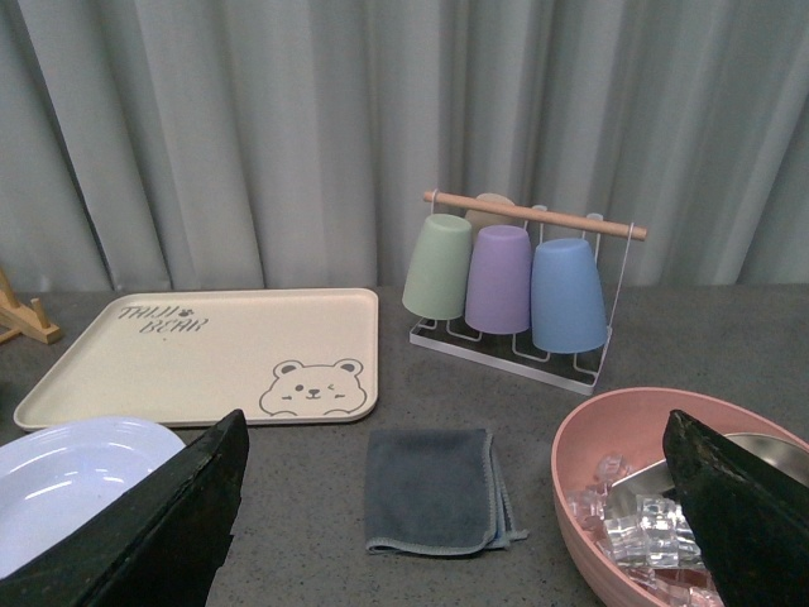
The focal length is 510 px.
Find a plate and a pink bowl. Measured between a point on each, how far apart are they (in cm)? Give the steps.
Plate: at (285, 354), depth ~ 62.9 cm
Pink bowl: at (622, 420), depth ~ 42.1 cm
Difference in the image plane ~ 33.5 cm
Depth difference = 62.9 - 42.1 = 20.8 cm
Total distance = sqrt(difference in the image plane**2 + depth difference**2) = sqrt(33.5**2 + 20.8**2) = 39.4 cm
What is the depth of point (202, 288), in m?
0.78
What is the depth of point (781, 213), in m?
0.76
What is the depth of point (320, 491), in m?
0.45
